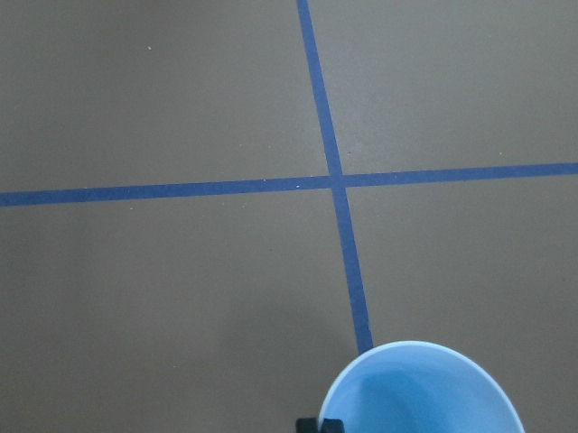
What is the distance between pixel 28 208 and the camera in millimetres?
272

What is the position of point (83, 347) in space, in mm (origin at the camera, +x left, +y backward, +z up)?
(119, -242, -75)

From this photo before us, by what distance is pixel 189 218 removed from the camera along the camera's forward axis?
0.913 feet

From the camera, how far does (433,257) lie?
28.2 cm

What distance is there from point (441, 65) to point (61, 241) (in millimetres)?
318

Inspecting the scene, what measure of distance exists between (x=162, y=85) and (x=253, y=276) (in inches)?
6.50

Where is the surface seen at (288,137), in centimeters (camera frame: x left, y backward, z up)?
(0.0, -31.0, 6.0)

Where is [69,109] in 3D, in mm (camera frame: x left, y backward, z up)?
(159, -304, 79)

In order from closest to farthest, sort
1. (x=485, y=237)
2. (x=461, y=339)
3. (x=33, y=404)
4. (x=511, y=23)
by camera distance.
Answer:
(x=33, y=404) < (x=461, y=339) < (x=485, y=237) < (x=511, y=23)

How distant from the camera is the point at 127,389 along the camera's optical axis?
0.24 meters

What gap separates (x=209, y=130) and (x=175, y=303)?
127mm

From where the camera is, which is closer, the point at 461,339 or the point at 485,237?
the point at 461,339

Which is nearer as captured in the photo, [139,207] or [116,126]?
[139,207]

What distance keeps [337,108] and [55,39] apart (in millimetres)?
228

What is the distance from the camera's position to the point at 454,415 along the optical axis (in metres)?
0.20

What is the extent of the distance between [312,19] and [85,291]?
10.98 inches

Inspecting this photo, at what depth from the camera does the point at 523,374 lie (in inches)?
10.11

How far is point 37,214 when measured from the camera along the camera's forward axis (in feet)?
0.89

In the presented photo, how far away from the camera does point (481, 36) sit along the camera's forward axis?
368mm

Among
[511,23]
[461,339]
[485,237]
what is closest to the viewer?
[461,339]

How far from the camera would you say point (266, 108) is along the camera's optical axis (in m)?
0.32

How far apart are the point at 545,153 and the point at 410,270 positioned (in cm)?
15.2

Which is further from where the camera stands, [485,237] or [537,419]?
[485,237]
